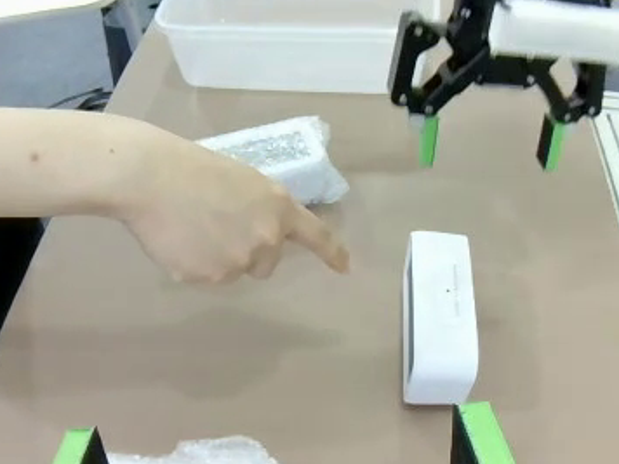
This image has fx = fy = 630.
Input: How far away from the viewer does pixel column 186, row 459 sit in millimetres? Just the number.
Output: 391
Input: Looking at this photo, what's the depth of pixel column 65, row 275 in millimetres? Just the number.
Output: 589
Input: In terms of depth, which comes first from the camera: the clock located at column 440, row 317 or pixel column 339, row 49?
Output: clock located at column 440, row 317
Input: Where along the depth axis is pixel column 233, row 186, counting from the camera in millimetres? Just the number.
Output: 391
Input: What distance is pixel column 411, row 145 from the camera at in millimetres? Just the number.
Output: 687
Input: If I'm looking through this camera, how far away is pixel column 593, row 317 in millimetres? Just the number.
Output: 534
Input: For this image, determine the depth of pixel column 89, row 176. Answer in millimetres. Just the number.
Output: 359
